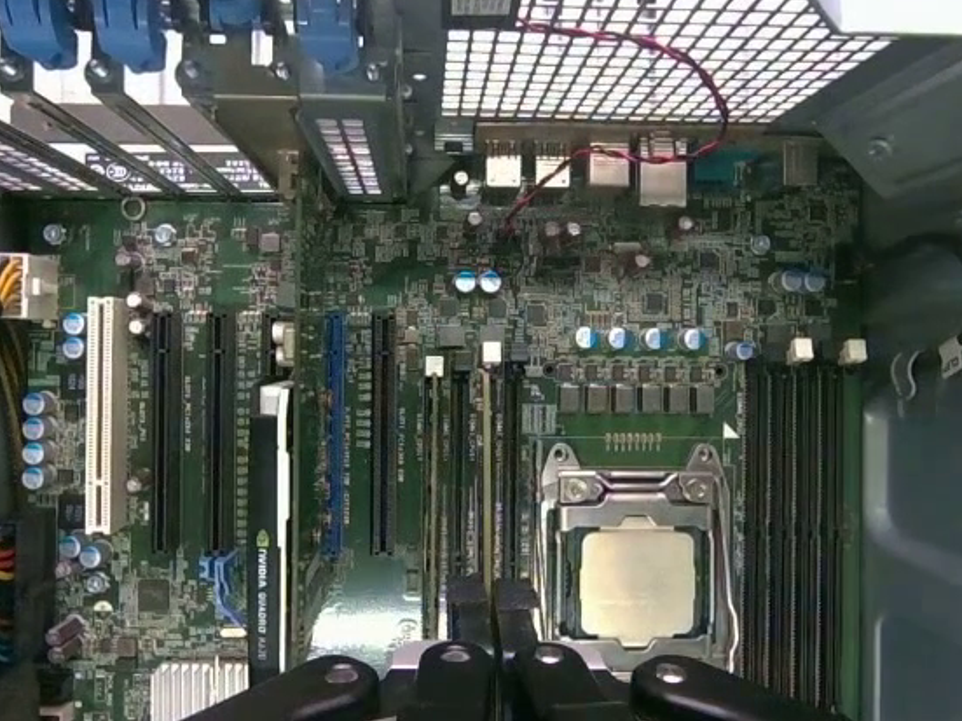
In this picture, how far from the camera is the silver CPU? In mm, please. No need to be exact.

258

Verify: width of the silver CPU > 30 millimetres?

Yes

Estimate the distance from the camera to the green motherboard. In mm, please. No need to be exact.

267

